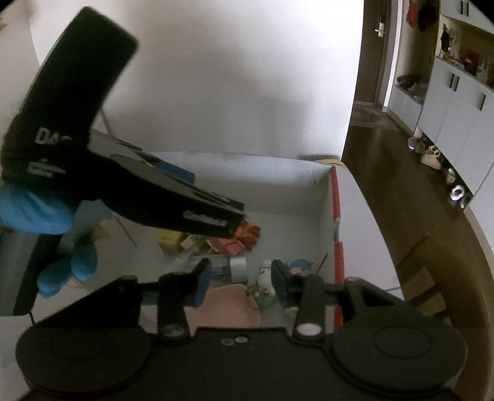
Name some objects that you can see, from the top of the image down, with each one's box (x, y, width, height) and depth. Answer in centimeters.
1. brown door: [354, 0, 36, 104]; 203.5 cm
2. white cabinet: [388, 86, 33, 46]; 183.1 cm
3. doormat: [350, 104, 49, 27]; 206.9 cm
4. white cardboard box: [88, 152, 246, 175]; 31.8 cm
5. shoe: [421, 154, 21, 16]; 146.3 cm
6. yellow box: [157, 229, 30, 26]; 28.9 cm
7. clear plastic jar: [190, 255, 58, 32]; 26.3 cm
8. cartoon figurine: [246, 260, 30, 48]; 23.6 cm

